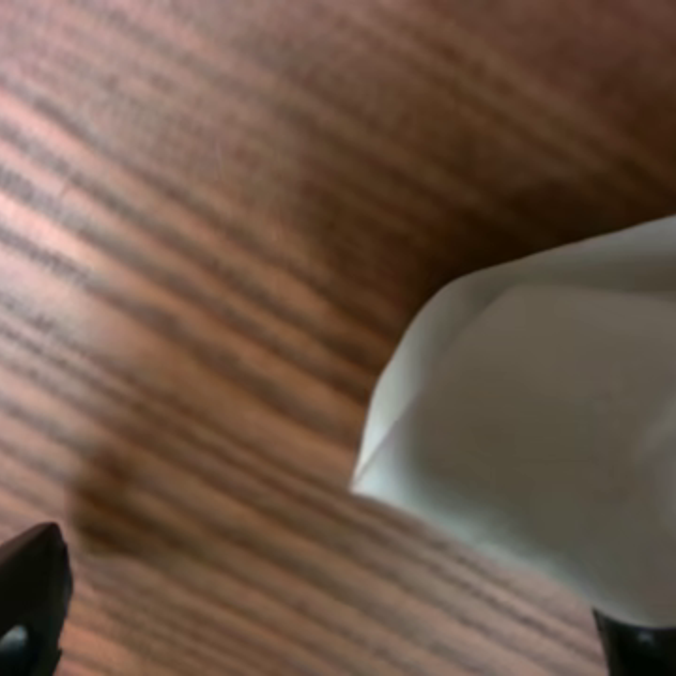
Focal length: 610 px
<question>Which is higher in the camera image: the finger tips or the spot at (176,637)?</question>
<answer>The finger tips</answer>
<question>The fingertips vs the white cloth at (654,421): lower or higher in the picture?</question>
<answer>Lower</answer>
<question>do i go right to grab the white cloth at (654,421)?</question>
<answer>Yes</answer>
